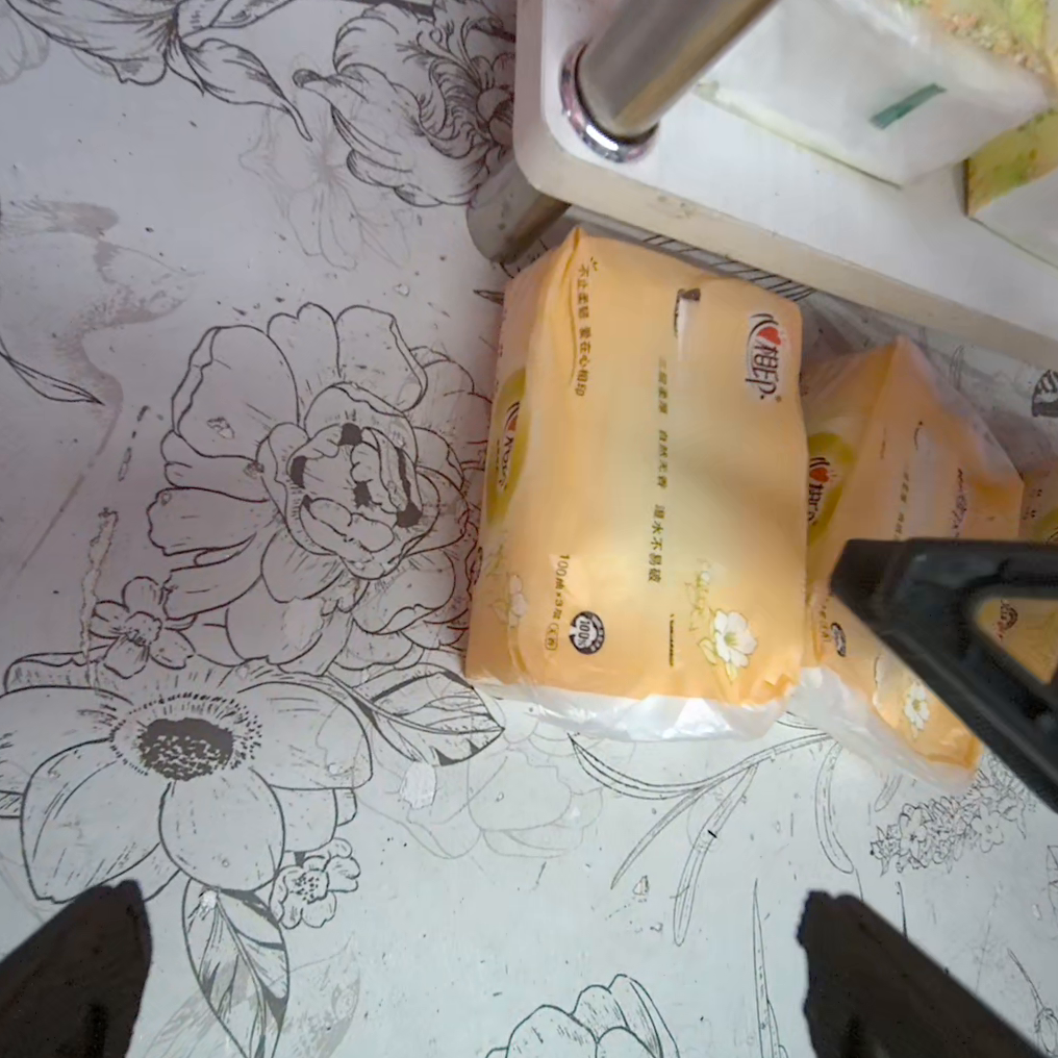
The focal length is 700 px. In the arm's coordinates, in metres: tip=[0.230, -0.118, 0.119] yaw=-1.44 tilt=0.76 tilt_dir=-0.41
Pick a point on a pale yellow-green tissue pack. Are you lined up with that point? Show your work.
Pale yellow-green tissue pack: pixel (887, 66)
Where the gripper would land if it went straight down: (306, 792)
Offset right in the image: about 0.118 m
Offset up in the image: about 0.172 m
Image right, in the arm's axes = (cos(yaw), sin(yaw)) = (cos(-1.44), sin(-1.44)) = (0.130, -0.991)
Image up, in the arm's axes = (-sin(yaw), cos(yaw)) = (0.991, 0.130)
Move = offset right * image right + offset up * image up = 0.118 * (0.130, -0.991) + 0.172 * (0.991, 0.130) = (0.186, -0.095) m
Goal = tip + move = (0.230, -0.118) + (0.186, -0.095) = (0.416, -0.213) m
Length of the move = sqrt(0.186^2 + (-0.095)^2) = 0.209 m
Lined up (within 0.02 m)? 0.209 >= 0.02, so no
